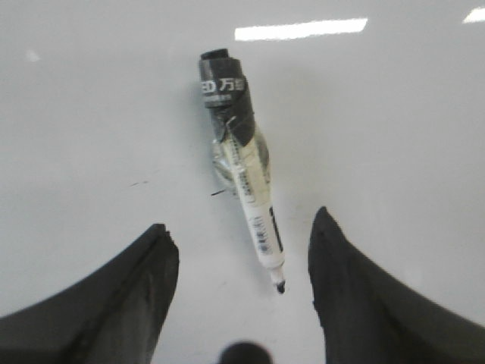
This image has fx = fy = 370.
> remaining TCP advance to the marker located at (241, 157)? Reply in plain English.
0.068 m in the pointing direction.
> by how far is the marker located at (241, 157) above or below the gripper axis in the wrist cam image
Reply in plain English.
About 0.015 m up.
